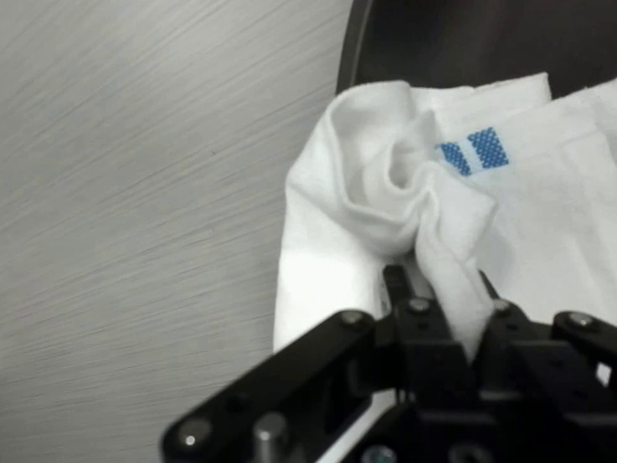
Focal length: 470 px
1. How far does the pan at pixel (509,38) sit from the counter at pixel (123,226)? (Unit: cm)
25.2 centimeters
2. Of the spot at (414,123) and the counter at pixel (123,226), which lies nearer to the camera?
The spot at (414,123)
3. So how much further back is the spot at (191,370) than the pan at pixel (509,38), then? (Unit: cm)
15.5 centimeters
